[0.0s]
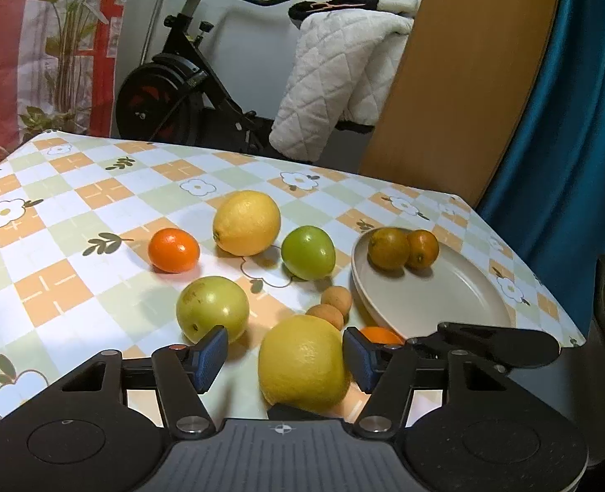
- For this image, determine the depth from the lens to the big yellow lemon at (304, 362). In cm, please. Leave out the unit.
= 14.1
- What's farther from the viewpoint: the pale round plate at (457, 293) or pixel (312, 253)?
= pale round plate at (457, 293)
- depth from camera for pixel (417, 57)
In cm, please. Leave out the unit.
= 56.0
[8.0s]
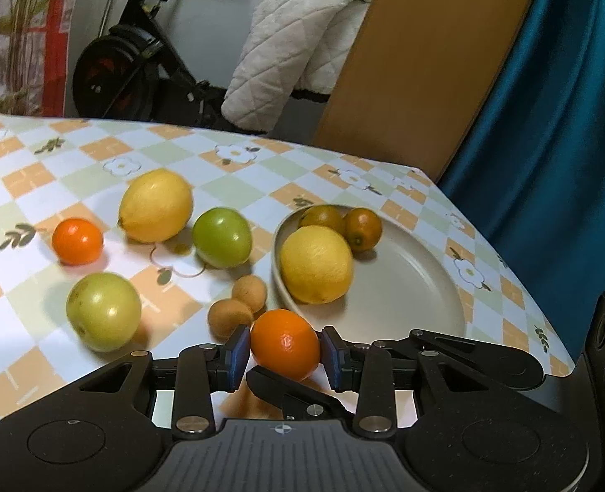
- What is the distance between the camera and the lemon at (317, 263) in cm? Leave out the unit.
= 21.5
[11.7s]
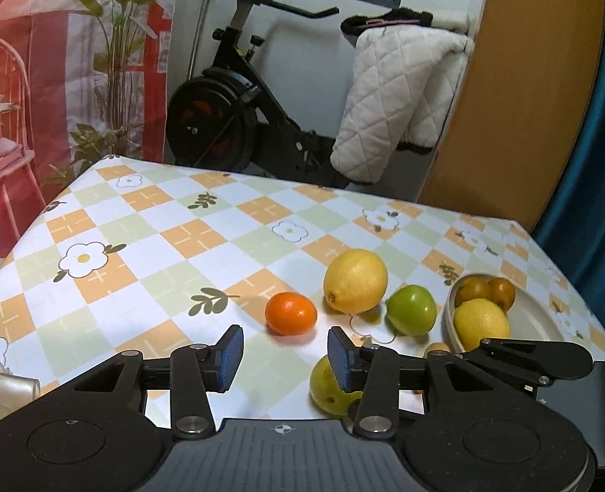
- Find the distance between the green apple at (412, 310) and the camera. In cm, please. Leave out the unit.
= 25.8
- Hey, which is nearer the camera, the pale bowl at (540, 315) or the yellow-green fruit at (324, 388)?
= yellow-green fruit
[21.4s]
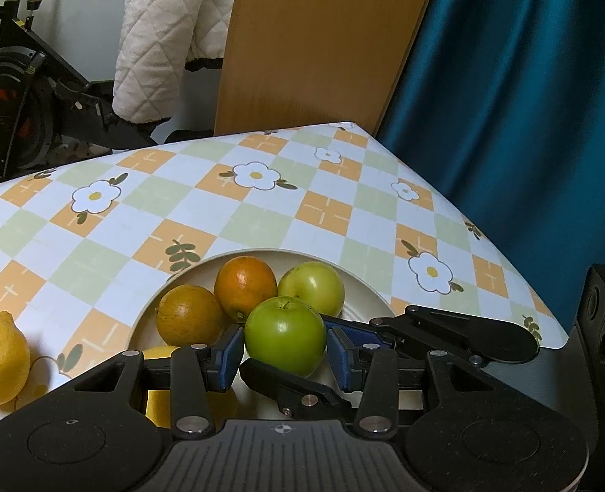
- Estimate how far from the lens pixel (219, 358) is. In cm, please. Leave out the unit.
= 10.3
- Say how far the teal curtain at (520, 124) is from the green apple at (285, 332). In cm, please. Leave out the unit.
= 48.1
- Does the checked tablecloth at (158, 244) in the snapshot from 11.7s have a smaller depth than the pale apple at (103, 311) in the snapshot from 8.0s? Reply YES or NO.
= NO
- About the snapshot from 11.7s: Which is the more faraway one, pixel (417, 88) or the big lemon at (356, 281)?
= pixel (417, 88)
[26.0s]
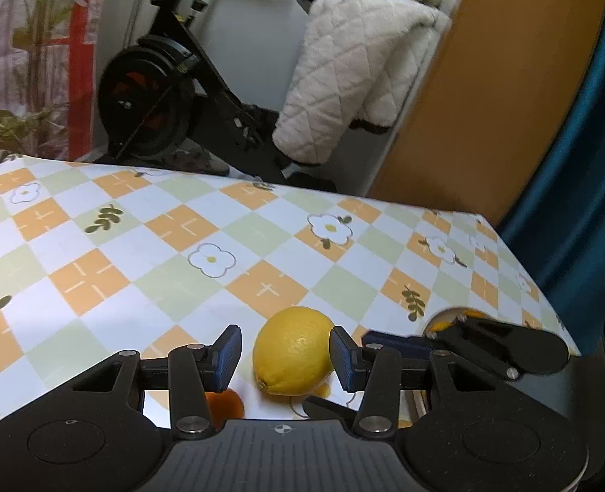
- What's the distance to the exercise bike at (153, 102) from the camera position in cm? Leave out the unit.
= 91.7
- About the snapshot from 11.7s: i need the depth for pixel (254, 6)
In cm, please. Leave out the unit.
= 108.9
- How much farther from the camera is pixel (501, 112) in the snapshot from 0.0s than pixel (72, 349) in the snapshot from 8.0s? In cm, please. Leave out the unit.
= 41.5
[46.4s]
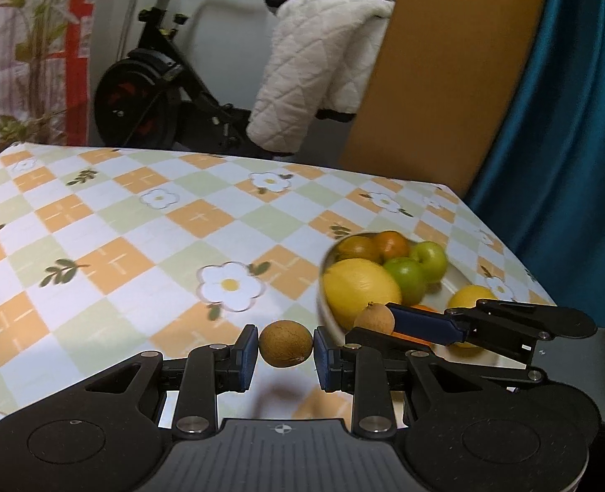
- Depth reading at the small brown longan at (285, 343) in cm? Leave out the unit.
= 14.4
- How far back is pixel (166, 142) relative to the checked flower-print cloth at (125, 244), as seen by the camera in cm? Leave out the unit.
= 82.8
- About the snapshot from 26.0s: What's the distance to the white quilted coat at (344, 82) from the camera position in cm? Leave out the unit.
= 63.3
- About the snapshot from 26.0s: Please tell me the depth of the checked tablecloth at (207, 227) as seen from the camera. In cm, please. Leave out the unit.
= 30.2
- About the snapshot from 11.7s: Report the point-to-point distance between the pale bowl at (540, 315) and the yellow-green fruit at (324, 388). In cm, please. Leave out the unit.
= 32.4
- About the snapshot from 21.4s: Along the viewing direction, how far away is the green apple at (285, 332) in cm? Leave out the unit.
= 13.8
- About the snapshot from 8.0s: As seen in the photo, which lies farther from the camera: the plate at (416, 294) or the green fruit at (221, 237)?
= plate
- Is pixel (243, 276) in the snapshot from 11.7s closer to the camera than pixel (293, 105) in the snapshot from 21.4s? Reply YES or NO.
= YES
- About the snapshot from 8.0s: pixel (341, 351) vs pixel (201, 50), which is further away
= pixel (201, 50)
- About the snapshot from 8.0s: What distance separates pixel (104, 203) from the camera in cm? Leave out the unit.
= 24.7
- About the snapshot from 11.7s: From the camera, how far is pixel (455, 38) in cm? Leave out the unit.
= 66.2
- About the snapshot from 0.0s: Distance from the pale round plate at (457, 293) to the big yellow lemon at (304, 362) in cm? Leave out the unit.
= 25.4
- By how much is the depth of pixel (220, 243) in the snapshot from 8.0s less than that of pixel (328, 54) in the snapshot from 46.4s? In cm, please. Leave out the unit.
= 44.4
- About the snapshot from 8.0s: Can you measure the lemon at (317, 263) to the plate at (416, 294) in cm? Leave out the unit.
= 13.7
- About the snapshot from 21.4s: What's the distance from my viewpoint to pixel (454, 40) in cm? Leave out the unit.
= 40.4
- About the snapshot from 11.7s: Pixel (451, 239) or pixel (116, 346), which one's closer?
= pixel (116, 346)
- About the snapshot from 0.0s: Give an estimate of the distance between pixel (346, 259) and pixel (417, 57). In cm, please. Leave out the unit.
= 53.5
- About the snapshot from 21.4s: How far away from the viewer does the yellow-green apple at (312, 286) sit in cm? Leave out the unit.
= 19.9
